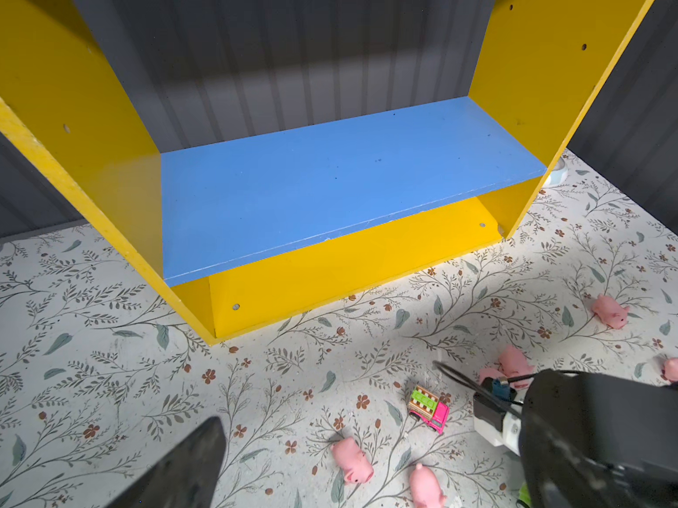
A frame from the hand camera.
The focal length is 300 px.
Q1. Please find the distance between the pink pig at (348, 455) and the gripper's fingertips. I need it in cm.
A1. ~25.8 cm.

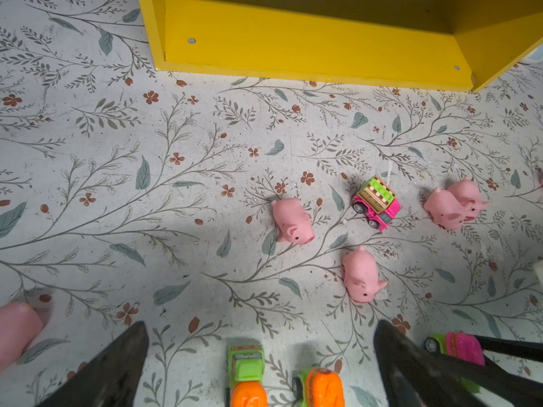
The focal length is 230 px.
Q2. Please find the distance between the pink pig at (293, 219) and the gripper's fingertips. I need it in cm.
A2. ~12.7 cm.

